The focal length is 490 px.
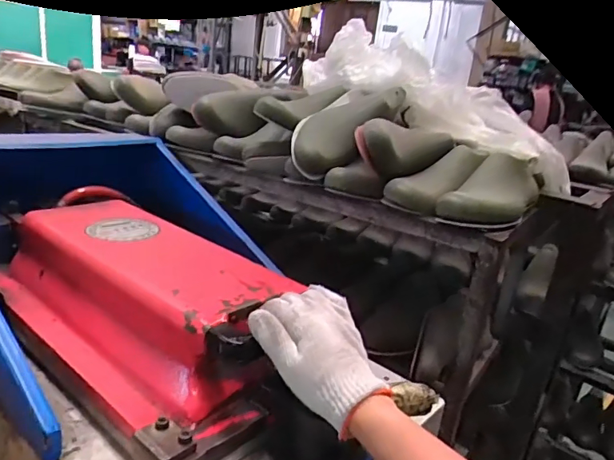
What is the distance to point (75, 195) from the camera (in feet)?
2.620

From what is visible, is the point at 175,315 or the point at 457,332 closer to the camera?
the point at 175,315

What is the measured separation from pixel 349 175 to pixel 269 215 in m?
0.568

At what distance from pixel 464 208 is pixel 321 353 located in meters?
0.294

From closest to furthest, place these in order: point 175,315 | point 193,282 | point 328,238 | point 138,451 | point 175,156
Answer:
point 138,451, point 175,315, point 193,282, point 175,156, point 328,238

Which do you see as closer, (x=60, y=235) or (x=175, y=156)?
(x=60, y=235)

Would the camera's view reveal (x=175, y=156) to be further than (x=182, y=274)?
Yes

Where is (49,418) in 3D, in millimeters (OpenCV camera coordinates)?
(-242, 178, 462)

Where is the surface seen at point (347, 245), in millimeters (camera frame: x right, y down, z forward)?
(94, 36, 1141)

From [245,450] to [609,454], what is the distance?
1292 millimetres

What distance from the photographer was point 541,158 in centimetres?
84.8

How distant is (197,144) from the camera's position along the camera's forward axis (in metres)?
0.972

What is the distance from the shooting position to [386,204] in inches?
28.20

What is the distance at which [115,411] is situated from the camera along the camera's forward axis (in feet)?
1.593

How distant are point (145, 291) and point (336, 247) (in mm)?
651

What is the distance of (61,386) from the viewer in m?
0.551

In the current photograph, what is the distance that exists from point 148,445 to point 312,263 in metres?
0.688

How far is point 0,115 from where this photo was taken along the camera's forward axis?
219.7 centimetres

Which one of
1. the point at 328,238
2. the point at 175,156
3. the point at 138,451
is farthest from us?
the point at 328,238

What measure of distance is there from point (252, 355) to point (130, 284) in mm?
173

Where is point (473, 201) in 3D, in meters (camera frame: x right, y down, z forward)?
(0.215, -0.037, 0.634)

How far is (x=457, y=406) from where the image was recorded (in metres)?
0.733

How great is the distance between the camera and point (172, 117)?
991 millimetres
